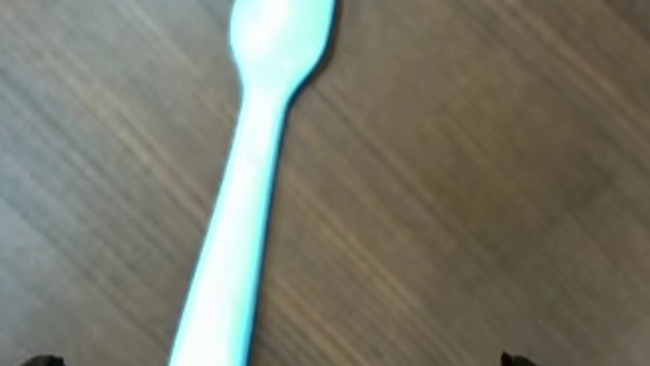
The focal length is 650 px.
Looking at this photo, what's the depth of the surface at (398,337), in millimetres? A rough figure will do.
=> ~192 millimetres
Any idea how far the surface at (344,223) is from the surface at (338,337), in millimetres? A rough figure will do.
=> ~34 millimetres
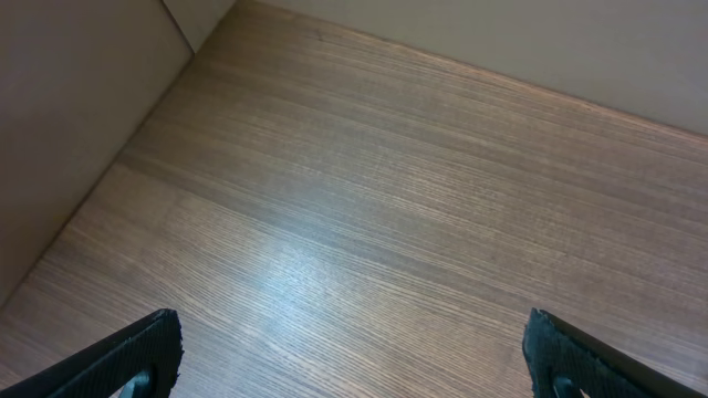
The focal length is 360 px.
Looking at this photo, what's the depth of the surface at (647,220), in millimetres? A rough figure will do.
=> ~343 millimetres
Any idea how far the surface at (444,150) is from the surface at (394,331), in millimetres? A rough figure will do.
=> ~194 millimetres
